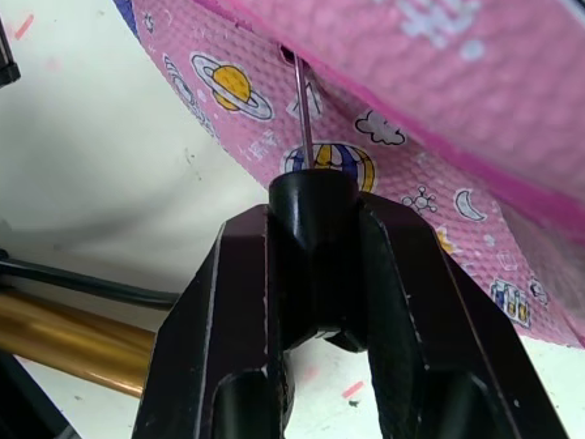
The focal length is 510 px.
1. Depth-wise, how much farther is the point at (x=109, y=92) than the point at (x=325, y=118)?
4.6 in
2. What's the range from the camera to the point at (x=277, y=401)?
2.5 in
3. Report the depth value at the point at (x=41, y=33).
9.0 in
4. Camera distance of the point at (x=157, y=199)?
9.3 in
